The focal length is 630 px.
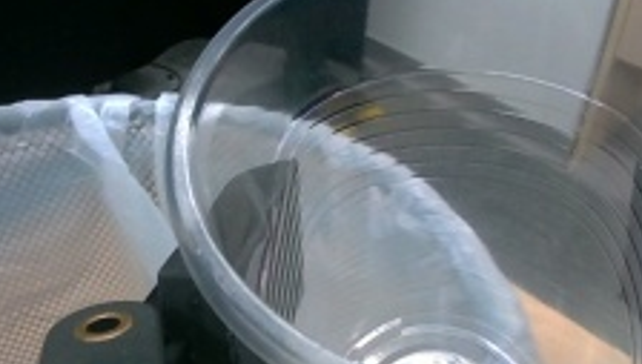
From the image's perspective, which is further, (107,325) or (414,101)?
(414,101)

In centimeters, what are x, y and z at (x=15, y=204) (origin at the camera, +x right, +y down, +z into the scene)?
(-11.8, 0.9, 26.5)

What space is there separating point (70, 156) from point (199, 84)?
18.9 cm

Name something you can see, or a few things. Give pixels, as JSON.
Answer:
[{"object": "empty cup", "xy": [508, 224]}]

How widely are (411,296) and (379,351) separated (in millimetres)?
20

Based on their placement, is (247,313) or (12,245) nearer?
(247,313)

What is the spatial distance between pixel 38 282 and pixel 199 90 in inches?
9.00

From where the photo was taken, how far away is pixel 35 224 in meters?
0.272

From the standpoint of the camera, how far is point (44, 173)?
0.857ft

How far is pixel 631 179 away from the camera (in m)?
0.133

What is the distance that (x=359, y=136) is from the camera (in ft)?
0.514

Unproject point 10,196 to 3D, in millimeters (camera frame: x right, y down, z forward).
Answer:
(-119, 5, 262)

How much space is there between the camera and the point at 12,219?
266mm

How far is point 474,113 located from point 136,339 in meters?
0.110

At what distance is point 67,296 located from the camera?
0.294m

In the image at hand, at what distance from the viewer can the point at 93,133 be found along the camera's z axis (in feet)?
0.829

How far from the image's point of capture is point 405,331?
0.189m

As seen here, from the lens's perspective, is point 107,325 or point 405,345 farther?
point 405,345
